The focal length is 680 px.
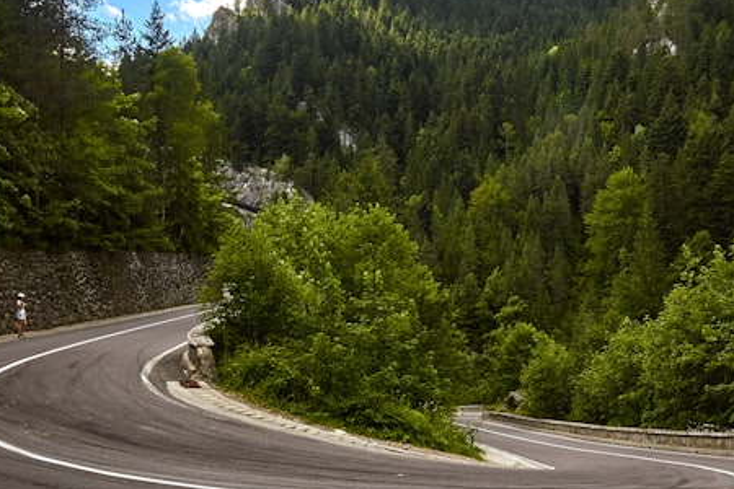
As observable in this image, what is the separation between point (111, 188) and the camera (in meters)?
30.0

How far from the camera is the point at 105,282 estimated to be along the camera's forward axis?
32119 millimetres

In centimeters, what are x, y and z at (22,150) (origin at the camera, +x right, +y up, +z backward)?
(-1228, 320, -2556)

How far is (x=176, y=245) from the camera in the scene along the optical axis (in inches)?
1674

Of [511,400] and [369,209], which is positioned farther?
[511,400]

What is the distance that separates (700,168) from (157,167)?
6260cm

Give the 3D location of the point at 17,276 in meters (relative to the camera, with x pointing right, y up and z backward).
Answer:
(-12.39, -1.28, -24.94)

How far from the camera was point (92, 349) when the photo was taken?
19179 millimetres

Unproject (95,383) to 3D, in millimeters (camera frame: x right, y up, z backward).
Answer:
(-5470, -2891, -13869)

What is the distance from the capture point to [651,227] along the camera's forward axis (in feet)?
239

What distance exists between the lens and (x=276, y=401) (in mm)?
14240

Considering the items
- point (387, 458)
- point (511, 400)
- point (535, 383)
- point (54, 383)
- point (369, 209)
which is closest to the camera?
point (387, 458)

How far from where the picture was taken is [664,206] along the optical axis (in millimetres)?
77680

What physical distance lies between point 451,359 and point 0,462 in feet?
78.3

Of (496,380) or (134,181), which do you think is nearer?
(134,181)

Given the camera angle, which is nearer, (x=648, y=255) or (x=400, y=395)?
(x=400, y=395)

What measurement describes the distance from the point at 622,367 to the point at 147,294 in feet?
83.5

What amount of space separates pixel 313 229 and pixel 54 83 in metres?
14.7

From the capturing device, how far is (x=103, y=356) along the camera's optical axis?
708 inches

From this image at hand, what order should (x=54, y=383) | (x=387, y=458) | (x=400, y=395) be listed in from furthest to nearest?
(x=400, y=395)
(x=54, y=383)
(x=387, y=458)

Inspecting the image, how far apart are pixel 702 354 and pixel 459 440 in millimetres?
13705

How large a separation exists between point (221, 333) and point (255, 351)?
1.90m

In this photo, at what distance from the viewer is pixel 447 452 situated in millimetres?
14640
